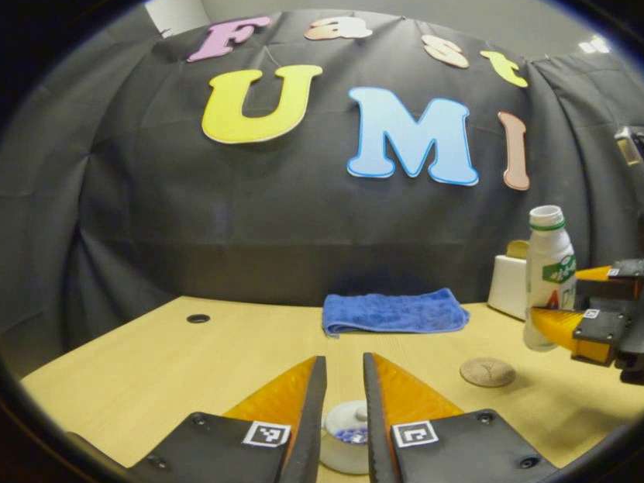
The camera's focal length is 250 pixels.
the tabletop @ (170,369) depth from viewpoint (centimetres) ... 27.9
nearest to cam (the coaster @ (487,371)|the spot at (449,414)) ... spot at (449,414)
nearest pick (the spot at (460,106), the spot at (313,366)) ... spot at (313,366)
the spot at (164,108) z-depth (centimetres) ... 56.4
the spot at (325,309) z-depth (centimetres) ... 56.9
